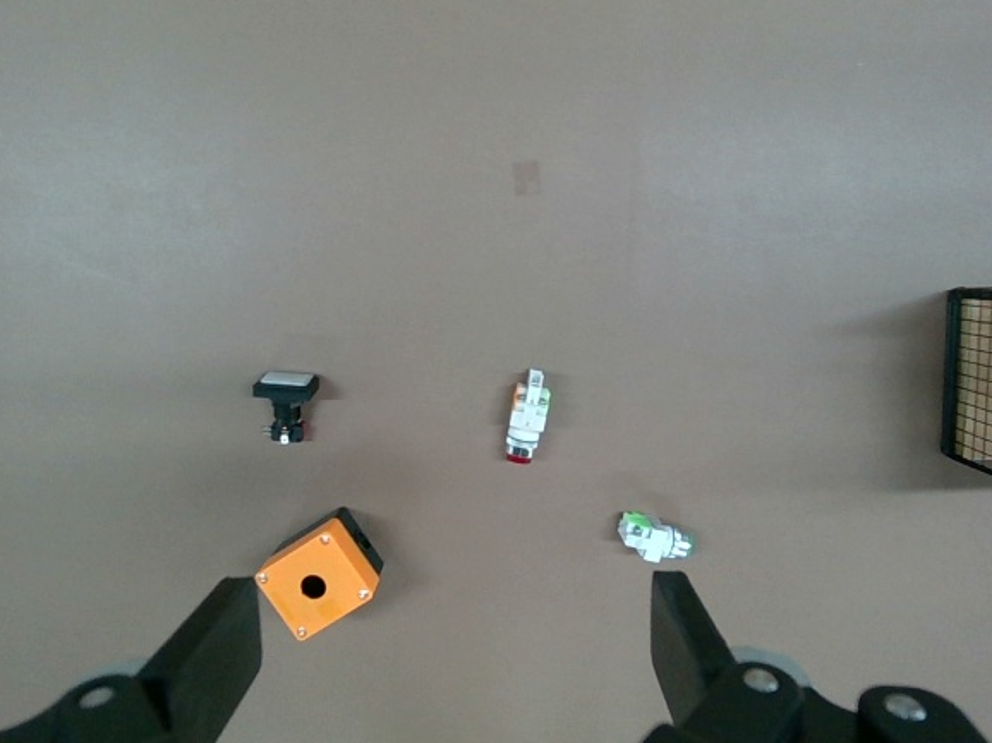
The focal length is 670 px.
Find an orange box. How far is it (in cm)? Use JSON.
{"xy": [321, 575], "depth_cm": 56.0}
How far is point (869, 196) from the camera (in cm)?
59.4
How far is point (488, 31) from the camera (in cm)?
57.4
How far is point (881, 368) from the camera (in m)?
0.61
